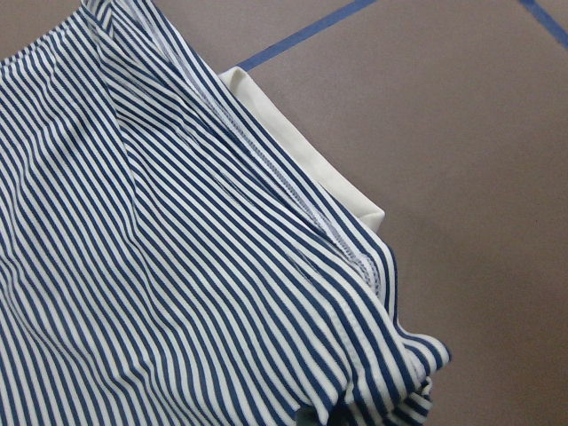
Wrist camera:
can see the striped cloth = Yes.
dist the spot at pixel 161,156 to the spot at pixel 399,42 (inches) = 8.0
